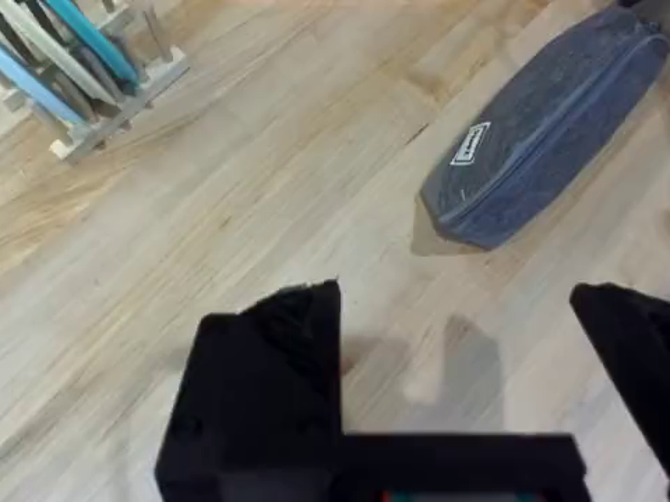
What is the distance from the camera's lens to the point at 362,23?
452 mm

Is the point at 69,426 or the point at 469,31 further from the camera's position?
the point at 469,31

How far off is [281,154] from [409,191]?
0.108m

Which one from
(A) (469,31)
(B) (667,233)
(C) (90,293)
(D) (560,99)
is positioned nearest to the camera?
(D) (560,99)

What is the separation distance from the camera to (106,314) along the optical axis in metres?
0.367

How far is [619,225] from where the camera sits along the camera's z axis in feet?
1.373

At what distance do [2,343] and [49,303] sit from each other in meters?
0.040

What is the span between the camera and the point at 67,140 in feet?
1.247

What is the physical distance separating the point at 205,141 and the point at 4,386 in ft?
0.741

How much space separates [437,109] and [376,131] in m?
0.058

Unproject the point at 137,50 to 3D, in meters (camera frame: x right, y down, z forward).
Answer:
(-0.163, -0.166, 0.425)

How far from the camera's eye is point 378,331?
379 millimetres

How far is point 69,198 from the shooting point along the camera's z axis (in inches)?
15.26

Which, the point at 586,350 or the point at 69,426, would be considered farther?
the point at 586,350

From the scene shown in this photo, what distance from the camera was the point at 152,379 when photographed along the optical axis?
0.357m

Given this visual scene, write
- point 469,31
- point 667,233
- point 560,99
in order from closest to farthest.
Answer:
point 560,99 → point 667,233 → point 469,31

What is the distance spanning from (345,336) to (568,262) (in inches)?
7.49

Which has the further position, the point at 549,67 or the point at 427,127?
the point at 427,127

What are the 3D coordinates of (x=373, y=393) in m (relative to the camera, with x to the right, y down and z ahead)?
(0.028, 0.103, 0.366)

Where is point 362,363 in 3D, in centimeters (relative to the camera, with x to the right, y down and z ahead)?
(2.0, 8.2, 37.1)

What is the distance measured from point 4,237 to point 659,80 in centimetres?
56.4

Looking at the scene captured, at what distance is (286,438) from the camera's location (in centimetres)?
10.1

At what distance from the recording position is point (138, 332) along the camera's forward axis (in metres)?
0.365
